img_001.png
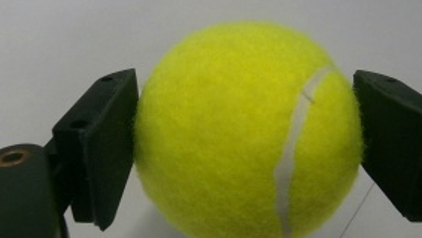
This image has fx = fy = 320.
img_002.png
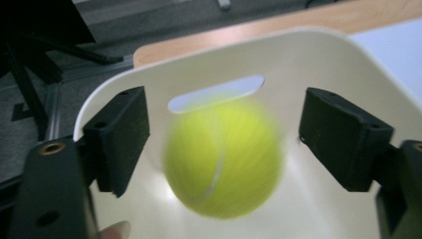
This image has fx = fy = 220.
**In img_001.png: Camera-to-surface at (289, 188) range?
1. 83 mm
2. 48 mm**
1.

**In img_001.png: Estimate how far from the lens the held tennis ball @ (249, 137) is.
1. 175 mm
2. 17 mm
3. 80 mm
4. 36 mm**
3.

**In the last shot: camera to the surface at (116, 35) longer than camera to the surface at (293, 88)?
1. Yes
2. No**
1.

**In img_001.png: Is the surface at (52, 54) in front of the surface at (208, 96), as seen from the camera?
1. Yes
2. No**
2.

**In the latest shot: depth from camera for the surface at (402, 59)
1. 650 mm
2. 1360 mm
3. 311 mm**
3.

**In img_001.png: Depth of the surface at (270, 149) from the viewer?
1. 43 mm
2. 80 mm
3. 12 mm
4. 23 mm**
2.

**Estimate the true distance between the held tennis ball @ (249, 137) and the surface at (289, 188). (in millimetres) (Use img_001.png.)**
17 mm.

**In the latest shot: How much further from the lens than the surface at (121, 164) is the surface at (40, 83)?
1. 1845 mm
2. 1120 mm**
2.

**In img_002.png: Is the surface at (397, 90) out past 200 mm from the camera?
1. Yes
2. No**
2.

